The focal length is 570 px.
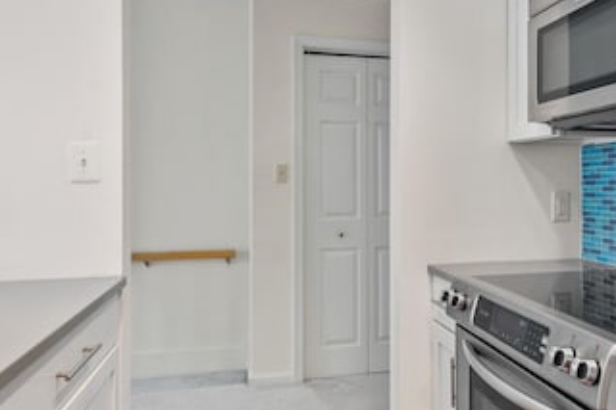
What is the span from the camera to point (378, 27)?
3.48m

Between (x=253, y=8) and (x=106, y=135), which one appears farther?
(x=253, y=8)

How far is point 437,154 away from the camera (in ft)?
6.71

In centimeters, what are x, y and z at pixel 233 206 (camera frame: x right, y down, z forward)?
(-48, 1, 393)

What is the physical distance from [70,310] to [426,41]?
1431 millimetres

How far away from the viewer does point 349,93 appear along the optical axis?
11.6ft

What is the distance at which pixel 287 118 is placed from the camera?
11.3 ft

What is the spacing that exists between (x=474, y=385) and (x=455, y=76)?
1.09m

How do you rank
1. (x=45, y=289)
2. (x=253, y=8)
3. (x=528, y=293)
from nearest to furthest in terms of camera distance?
1. (x=528, y=293)
2. (x=45, y=289)
3. (x=253, y=8)

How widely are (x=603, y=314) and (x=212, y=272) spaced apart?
2.98 metres

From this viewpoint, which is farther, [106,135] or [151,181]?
[151,181]

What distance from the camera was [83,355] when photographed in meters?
1.55

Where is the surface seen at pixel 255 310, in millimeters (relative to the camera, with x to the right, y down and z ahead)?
(-295, 623, 3458)

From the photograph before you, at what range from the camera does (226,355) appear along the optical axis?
3898mm

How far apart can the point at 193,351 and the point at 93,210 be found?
2.16m

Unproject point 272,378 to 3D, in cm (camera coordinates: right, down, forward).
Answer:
(-19, 103, 347)

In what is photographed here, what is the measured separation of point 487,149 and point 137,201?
2.50 m

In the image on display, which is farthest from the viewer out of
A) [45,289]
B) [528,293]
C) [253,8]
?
[253,8]

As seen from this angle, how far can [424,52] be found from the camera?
2033 mm

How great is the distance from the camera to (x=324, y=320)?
3.55 meters

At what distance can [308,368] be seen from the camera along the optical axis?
3.53m

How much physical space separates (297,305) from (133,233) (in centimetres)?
121
